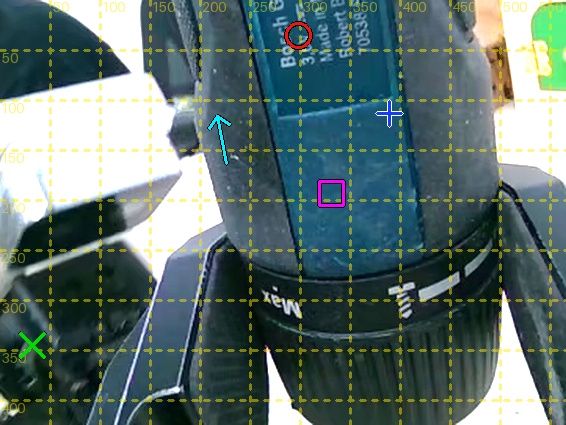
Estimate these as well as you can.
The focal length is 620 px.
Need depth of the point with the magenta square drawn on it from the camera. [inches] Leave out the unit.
2.7
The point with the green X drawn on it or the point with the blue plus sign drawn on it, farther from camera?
point with the green X drawn on it
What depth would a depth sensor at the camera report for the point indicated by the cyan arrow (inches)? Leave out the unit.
2.7
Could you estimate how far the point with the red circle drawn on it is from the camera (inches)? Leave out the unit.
2.4
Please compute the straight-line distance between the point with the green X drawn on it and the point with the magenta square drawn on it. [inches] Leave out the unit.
4.9
